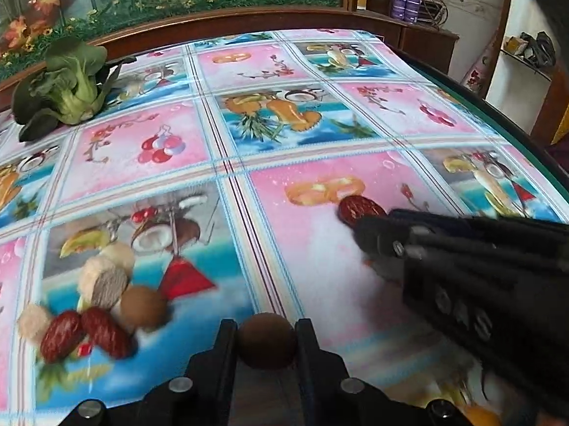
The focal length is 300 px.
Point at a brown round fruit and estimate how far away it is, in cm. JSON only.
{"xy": [265, 336], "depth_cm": 10.8}
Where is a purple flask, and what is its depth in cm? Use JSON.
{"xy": [399, 13], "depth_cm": 93.0}
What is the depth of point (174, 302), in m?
0.140
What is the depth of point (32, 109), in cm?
22.5
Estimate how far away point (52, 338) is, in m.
0.113
